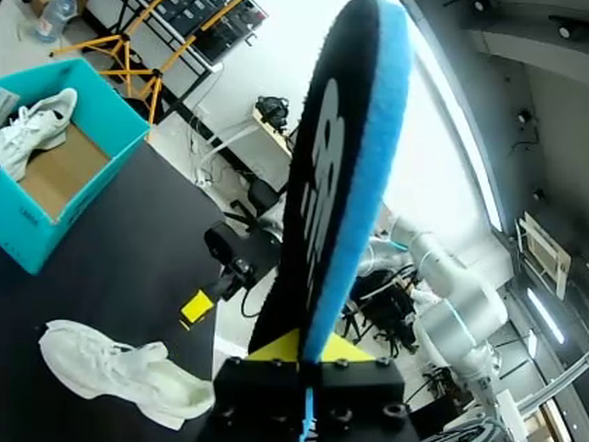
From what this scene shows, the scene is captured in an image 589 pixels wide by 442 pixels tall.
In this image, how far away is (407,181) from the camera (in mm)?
3840

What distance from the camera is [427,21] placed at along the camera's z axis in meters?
2.354

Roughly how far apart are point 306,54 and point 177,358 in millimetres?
3116

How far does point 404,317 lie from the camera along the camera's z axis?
11.854ft

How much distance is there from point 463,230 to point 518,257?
1270 millimetres

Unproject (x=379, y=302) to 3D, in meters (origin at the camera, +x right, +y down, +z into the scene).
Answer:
(0.980, 0.945, 3.245)

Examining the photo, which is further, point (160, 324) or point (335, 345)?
point (160, 324)

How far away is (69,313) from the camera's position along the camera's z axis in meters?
0.365

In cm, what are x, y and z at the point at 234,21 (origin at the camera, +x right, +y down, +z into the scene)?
(-56.1, -180.4, 220.4)

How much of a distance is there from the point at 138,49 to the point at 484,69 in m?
4.012

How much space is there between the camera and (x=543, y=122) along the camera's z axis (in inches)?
107.78

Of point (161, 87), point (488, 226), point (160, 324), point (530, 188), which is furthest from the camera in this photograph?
point (488, 226)

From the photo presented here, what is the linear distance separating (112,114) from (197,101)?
273.6 centimetres

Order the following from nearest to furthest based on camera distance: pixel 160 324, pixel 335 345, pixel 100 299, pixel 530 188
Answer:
pixel 335 345 < pixel 100 299 < pixel 160 324 < pixel 530 188

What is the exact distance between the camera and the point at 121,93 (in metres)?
2.226

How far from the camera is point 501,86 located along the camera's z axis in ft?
9.141

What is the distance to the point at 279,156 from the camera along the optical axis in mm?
3454

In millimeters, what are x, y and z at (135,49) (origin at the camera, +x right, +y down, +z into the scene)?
(-1765, -1869, 2497)

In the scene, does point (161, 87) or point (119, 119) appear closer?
point (119, 119)

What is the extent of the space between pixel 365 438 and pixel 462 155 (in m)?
4.410

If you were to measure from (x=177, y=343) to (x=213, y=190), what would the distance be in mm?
2401

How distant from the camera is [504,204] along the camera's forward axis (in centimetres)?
380.8

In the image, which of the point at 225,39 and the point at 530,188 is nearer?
the point at 225,39
